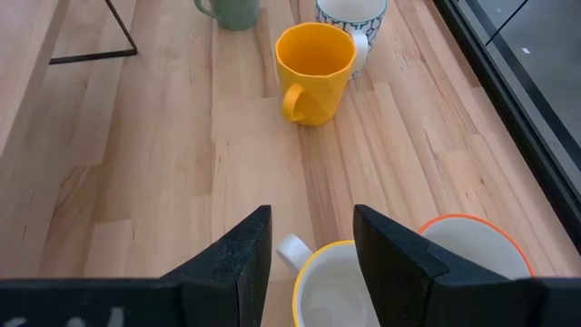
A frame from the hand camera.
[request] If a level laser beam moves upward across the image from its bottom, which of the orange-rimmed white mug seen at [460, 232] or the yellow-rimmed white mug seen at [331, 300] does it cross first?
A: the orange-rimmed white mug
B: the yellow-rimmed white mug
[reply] B
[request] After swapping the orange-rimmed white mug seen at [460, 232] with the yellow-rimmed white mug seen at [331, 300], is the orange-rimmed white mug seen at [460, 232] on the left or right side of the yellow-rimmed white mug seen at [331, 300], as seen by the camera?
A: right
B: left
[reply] B
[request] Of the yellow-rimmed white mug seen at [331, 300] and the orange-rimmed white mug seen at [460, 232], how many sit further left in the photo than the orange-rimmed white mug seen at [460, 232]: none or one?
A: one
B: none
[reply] A
